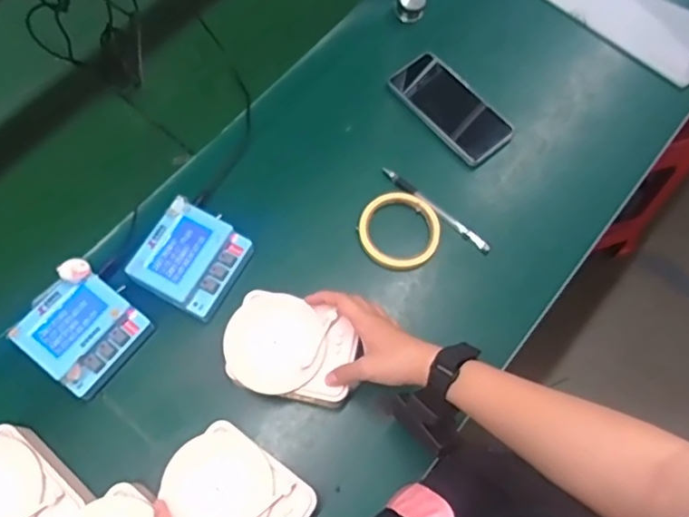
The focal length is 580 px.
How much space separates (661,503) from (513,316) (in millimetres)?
298

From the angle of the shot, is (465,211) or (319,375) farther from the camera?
(465,211)

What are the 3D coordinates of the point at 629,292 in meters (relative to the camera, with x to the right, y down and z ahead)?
(0.734, 0.088, 1.516)

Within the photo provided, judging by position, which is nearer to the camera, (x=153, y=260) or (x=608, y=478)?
(x=608, y=478)

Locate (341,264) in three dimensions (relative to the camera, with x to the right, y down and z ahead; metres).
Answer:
(-0.004, 0.007, 0.668)

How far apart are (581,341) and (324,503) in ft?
4.02

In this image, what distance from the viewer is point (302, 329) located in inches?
23.29

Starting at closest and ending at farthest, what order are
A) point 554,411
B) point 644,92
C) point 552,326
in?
point 554,411 < point 644,92 < point 552,326

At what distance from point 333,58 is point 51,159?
1.286 ft

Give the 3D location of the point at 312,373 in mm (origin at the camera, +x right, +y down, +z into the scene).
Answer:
(-33, 115, 581)

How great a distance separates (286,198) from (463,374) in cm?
30.8

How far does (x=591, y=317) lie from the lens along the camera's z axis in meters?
1.58

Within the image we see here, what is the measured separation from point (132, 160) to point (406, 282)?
0.39 meters

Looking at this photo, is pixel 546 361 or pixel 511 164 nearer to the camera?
pixel 511 164

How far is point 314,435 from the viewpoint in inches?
23.67

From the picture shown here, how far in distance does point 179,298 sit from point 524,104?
0.50 meters

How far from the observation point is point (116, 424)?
23.47 inches

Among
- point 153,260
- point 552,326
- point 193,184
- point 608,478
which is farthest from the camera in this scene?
point 552,326

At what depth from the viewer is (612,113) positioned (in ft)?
2.50

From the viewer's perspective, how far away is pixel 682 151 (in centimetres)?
111.1

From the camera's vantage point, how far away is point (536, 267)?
2.221ft

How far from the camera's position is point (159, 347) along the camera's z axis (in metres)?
0.62

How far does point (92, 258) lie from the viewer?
0.63 m
